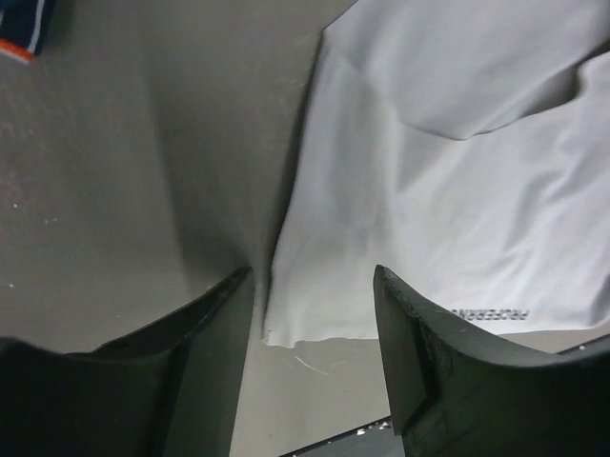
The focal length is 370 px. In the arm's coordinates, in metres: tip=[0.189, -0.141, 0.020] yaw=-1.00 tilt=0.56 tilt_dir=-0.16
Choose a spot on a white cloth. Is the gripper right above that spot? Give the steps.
White cloth: at (454, 166)
Where the gripper would land: (302, 263)
Error right in the picture ≈ 0.071 m
Error up in the picture ≈ 0.035 m
Picture right, in the arm's axes = (cos(yaw), sin(yaw)) = (cos(-1.00), sin(-1.00)) = (0.540, -0.841)
Picture up, in the arm's axes = (-sin(yaw), cos(yaw)) = (0.841, 0.540)
Move = error right × picture right + error up × picture up = 0.071 × (0.540, -0.841) + 0.035 × (0.841, 0.540) = (0.068, -0.041) m
Goal = tip + move = (0.189, -0.141) + (0.068, -0.041) = (0.257, -0.182) m
Length of the move = √(0.068² + (-0.041)²) = 0.079 m
Lined up (within 0.02 m)? 0.079 ≥ 0.02, so no
